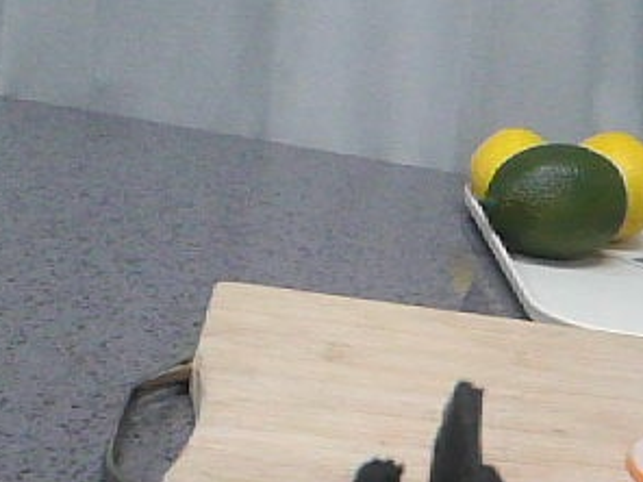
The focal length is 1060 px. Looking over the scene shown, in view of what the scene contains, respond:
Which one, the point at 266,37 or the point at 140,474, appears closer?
the point at 140,474

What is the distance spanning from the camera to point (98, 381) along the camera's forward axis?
0.376 m

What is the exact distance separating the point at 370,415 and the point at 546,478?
0.199 ft

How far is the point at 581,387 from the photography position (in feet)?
1.291

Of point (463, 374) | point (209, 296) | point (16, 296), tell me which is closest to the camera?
point (463, 374)

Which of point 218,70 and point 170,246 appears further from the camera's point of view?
point 218,70

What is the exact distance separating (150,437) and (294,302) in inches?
4.17

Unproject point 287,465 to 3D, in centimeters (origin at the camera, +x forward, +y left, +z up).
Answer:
(30.6, 1.0, -6.5)

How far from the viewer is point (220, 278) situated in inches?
19.43

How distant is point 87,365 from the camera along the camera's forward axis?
1.268ft

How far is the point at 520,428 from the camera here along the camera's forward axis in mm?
351

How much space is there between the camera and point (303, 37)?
29.84 inches

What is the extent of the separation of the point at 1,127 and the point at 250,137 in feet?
0.558

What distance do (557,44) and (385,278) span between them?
12.41 inches

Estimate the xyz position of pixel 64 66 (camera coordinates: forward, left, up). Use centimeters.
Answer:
(76.0, 17.3, 11.8)

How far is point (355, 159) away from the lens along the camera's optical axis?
2.543 ft

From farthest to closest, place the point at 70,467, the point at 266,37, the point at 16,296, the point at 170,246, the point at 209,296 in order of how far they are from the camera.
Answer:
the point at 266,37
the point at 170,246
the point at 209,296
the point at 16,296
the point at 70,467

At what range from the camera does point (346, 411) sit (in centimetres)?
34.5

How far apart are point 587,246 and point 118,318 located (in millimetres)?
276

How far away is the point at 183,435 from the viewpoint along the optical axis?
13.60 inches

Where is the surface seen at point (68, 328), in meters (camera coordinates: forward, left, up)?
(0.415, 0.095, -0.034)

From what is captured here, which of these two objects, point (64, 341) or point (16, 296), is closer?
point (64, 341)
